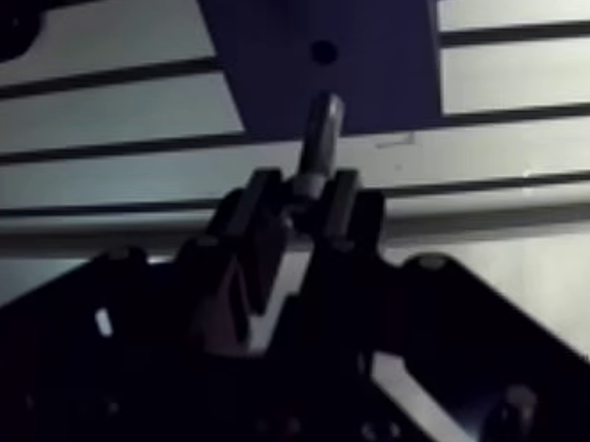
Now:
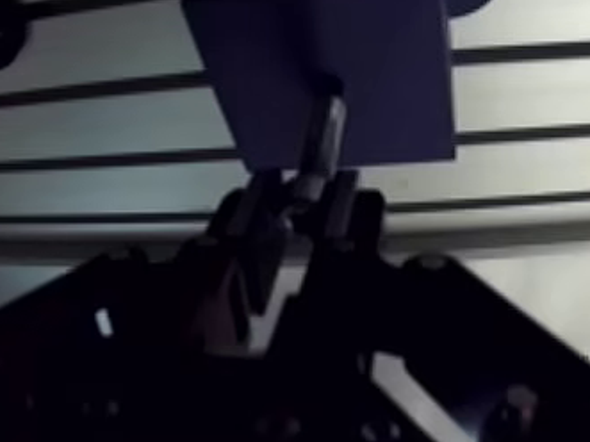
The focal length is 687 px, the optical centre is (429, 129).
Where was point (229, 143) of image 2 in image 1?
[239, 129]
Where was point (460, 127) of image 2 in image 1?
[448, 109]
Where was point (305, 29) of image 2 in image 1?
out of view
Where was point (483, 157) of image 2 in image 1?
[474, 138]
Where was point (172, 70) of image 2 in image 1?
[183, 56]
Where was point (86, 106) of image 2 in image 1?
[96, 94]
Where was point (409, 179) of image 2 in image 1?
[403, 162]
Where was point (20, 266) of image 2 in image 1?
[29, 258]
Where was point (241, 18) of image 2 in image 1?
out of view
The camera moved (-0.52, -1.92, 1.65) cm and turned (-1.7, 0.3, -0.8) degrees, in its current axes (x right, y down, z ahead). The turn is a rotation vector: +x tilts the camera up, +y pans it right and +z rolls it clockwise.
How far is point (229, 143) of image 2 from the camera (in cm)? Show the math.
In image 1: (239, 129)
Lens distortion: too large to triangulate
Depth ≈ 32.9 cm
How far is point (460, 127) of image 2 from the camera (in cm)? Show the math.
In image 1: (448, 109)
Lens distortion: small
Without the rotation = (448, 109) rotated by (1.7, -0.3, 0.8) degrees = (445, 89)
Disparity in y = 89 - 127 = -38 px
Pixels from centre = 89 - 129 = -40 px
Depth = (focal length × move down - pixels from centre × move ahead) / disparity = (687 × (-1.92) - (-40) × 1.65) / (-38) = (-1319.04 - (-66)) / (-38) = -1253.04 / (-38) = 33.0 cm
